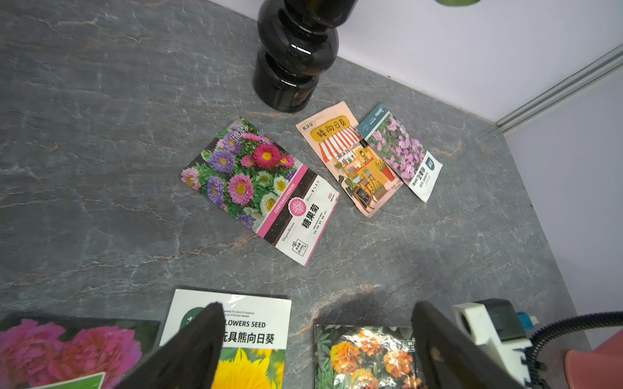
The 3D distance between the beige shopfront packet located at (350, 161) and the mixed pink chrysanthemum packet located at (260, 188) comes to 151 mm.
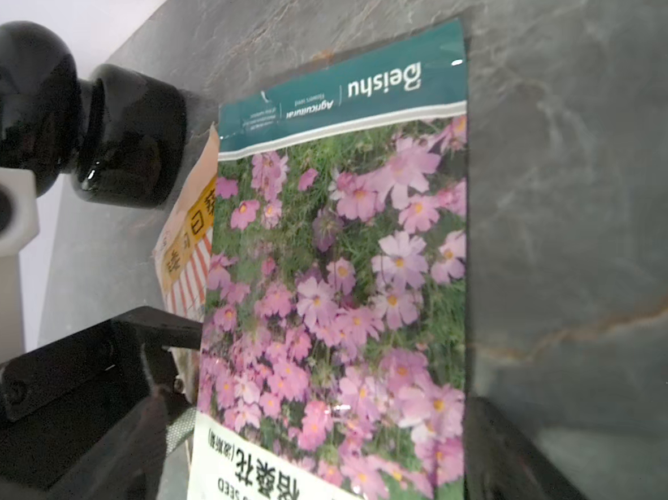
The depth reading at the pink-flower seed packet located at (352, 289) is 128 mm.
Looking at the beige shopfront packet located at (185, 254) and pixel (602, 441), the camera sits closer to pixel (602, 441).
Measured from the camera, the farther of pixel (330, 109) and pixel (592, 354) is pixel (330, 109).
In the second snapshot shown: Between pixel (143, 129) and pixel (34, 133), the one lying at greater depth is pixel (143, 129).
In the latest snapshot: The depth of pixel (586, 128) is 89 mm.
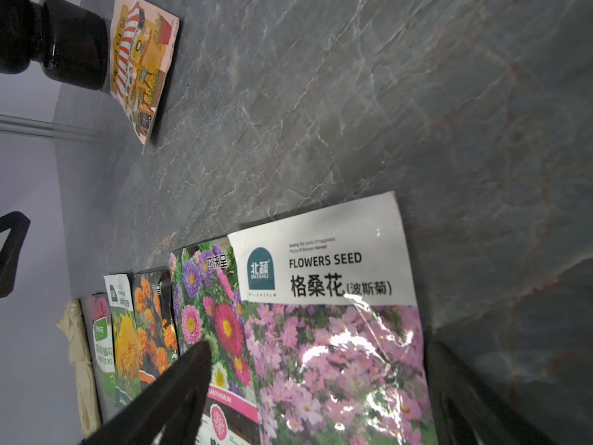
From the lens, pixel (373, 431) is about 110 mm away.
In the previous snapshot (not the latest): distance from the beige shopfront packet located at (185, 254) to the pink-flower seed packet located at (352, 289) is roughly 140 mm
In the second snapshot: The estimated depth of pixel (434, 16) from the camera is 117 mm.
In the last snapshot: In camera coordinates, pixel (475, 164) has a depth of 82 mm.
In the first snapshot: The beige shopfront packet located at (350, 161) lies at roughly 346 mm from the camera.
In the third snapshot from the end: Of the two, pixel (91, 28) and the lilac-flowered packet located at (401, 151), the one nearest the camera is pixel (91, 28).
